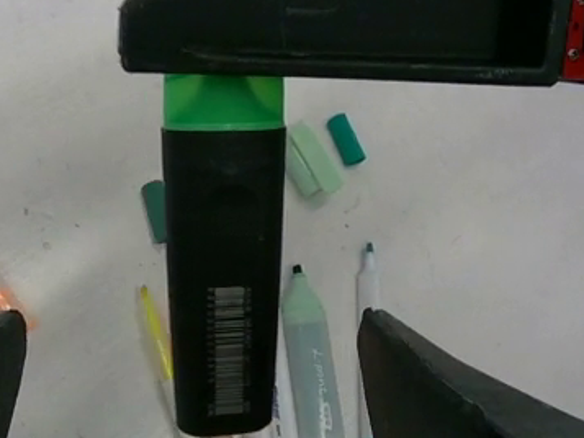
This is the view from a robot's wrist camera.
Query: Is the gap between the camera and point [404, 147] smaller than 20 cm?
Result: No.
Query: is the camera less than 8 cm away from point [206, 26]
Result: No.
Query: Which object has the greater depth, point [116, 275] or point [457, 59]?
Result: point [116, 275]
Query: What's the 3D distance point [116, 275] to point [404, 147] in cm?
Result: 20.0
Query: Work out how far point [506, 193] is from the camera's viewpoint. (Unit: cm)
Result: 43.1
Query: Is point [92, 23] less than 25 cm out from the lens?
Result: No.
